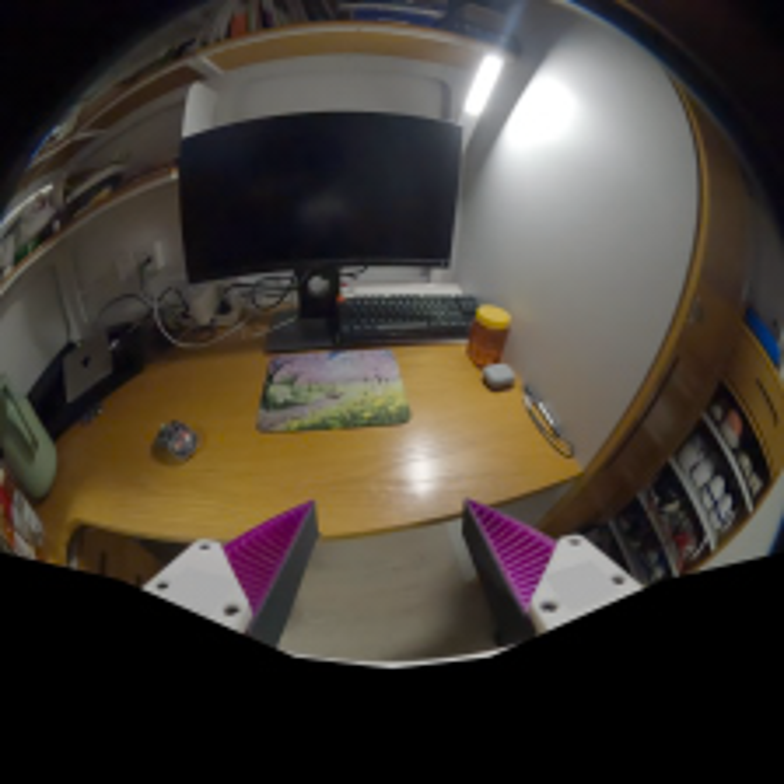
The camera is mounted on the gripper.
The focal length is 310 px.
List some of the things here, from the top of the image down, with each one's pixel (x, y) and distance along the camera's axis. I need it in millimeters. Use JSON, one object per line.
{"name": "black curved monitor", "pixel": [313, 190], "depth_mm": 454}
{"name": "black keyboard", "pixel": [376, 316], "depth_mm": 671}
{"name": "orange bottle with yellow lid", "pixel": [488, 337], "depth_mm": 622}
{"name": "colorful mouse pad", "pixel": [337, 390], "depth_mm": 564}
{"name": "clear glass ashtray", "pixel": [173, 442], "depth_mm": 400}

